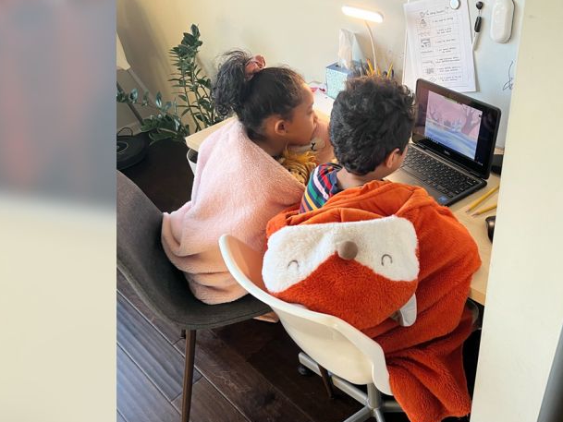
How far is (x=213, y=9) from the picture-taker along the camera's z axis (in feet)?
8.38

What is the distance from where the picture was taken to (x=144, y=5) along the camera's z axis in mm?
2943

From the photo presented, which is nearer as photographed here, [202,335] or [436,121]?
[436,121]

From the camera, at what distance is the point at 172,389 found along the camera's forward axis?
6.43 ft

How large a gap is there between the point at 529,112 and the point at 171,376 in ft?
5.50

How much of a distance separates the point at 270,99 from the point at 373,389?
80cm

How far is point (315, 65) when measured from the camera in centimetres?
224

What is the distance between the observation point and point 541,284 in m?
0.66

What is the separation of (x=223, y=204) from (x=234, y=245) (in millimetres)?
278

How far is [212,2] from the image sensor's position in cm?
253

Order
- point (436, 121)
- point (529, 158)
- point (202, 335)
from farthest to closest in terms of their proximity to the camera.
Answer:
point (202, 335) → point (436, 121) → point (529, 158)

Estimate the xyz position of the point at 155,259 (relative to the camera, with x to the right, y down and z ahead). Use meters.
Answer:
(-0.30, 0.11, 1.48)

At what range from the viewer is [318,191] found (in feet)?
4.64

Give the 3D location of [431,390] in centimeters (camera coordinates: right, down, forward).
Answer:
(31, 38, 123)

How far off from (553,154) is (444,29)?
1267mm

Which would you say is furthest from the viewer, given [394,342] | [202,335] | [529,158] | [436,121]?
[202,335]

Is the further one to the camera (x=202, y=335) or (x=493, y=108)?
(x=202, y=335)

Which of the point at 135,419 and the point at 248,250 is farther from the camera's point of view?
the point at 135,419

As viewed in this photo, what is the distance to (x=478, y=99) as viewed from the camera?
5.65 ft

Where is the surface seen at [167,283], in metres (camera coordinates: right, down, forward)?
(-0.27, 0.17, 1.47)

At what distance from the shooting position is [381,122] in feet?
4.50

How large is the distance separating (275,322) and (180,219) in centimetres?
74

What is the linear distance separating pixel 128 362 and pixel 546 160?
1.77m
